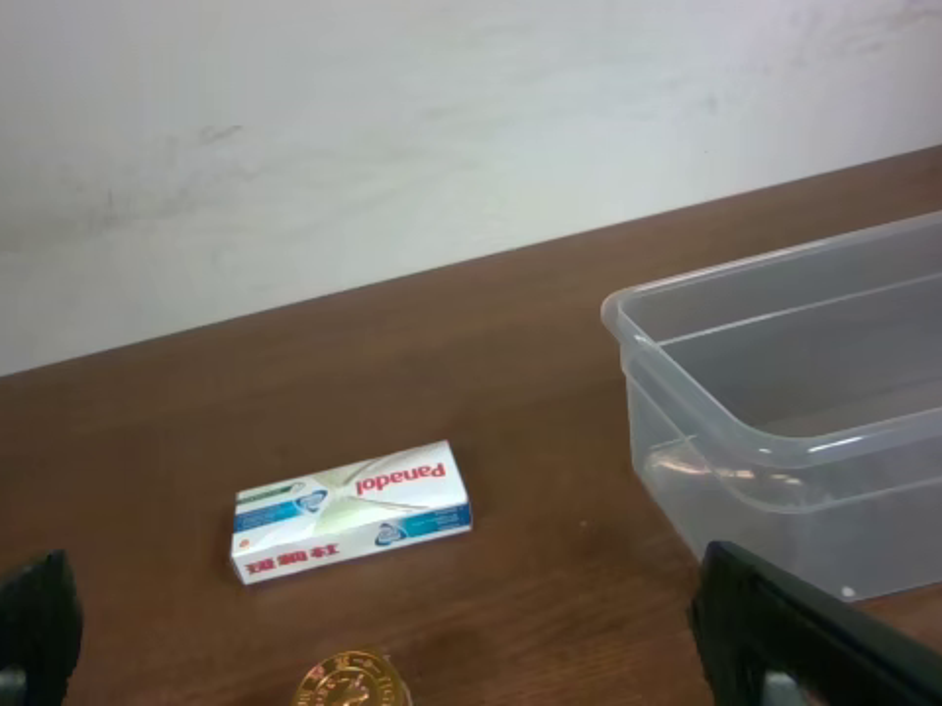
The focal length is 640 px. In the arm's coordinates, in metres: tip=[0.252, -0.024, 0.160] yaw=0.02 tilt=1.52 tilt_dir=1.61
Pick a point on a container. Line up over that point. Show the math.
Container: pixel (819, 355)
Going straight down, the gripper lands: below the image
Gap right in the image ≈ 0.203 m
Gap up in the image ≈ 0.224 m
Image right, in the arm's axes = (cos(yaw), sin(yaw)) = (cos(0.02), sin(0.02)) = (1.000, 0.020)
Image up, in the arm's axes = (-sin(yaw), cos(yaw)) = (-0.020, 1.000)
Move = gap right × image right + gap up × image up = 0.203 × (1.000, 0.020) + 0.224 × (-0.020, 1.000) = (0.199, 0.228) m
Target = tip + move = (0.252, -0.024) + (0.199, 0.228) = (0.451, 0.204) m
Length of the move = √(0.199² + 0.228²) = 0.303 m
Lined up before the move (within 0.02 m)? 0.303 ≥ 0.02, so no
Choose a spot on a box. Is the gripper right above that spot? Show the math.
Box: pixel (383, 503)
Going straight down, the gripper lands: below the image
Gap right in the image ≈ -0.033 m
Gap up in the image ≈ 0.182 m
Image right, in the arm's axes = (cos(yaw), sin(yaw)) = (cos(0.02), sin(0.02)) = (1.000, 0.020)
Image up, in the arm's axes = (-sin(yaw), cos(yaw)) = (-0.020, 1.000)
Move = gap right × image right + gap up × image up = -0.033 × (1.000, 0.020) + 0.182 × (-0.020, 1.000) = (-0.037, 0.181) m
Target = tip + move = (0.252, -0.024) + (-0.037, 0.181) = (0.215, 0.157) m
Length of the move = √((-0.037)² + 0.181²) = 0.185 m
Lined up (within 0.02 m)? 0.185 ≥ 0.02, so no
